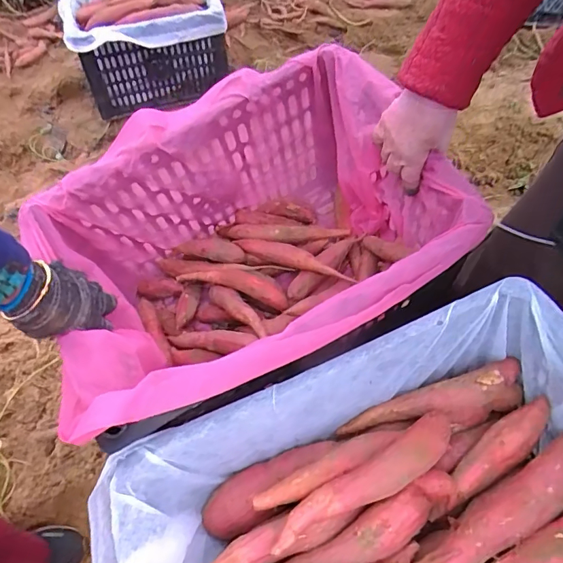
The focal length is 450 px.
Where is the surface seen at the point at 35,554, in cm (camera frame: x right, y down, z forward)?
(-43.7, 48.4, 79.0)

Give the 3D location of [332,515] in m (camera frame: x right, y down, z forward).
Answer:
(0.053, 0.244, 0.466)

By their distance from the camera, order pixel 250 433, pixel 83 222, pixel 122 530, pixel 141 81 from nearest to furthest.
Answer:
pixel 122 530
pixel 250 433
pixel 83 222
pixel 141 81

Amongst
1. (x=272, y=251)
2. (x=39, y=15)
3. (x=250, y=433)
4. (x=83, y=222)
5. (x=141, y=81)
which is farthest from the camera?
(x=39, y=15)

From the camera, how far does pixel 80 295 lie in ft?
1.683

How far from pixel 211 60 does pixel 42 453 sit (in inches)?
51.06

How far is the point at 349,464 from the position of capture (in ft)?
1.599

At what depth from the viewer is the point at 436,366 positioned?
53.6 cm

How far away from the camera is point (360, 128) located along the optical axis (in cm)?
61.3

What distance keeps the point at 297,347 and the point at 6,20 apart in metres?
2.064

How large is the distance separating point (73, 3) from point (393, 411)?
1606 millimetres

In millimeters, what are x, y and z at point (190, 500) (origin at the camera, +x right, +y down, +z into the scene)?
(-113, 269, 549)

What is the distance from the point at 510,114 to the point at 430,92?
57.06 inches

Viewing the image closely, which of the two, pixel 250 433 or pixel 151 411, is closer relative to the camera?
pixel 151 411

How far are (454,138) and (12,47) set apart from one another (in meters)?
1.706

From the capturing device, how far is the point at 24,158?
1.410 m

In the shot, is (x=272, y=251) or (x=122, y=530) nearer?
(x=122, y=530)

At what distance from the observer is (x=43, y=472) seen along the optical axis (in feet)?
2.853

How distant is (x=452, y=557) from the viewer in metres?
0.427

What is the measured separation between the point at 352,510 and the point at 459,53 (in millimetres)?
490

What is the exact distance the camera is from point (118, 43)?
1363 mm

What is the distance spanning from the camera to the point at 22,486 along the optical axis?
864 mm

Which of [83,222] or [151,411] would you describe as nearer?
[151,411]
